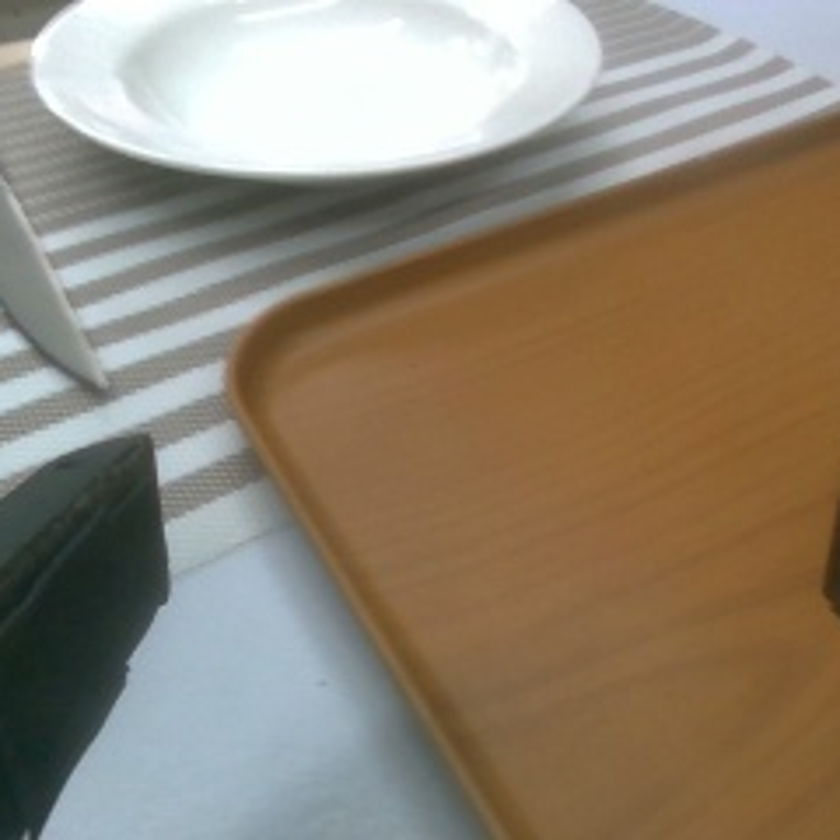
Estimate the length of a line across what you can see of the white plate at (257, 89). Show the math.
Actual size ≈ 18.7 cm
Edge pixels: (40, 91), (586, 91)
Size in pixels = 586 − 40 = 546 px
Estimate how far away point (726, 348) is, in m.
0.220
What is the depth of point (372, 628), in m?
0.150
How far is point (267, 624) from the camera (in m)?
0.163
